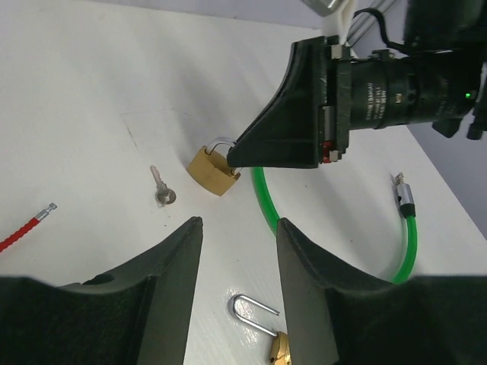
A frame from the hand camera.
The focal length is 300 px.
> How far away along the pointing direction is the brass padlock at (x=208, y=169) from the gripper fingertips? (in millimeters)
124
> how far is the brass padlock at (x=208, y=169) off the gripper centerline, left or right? (in millimeters) Positive means right.
-33
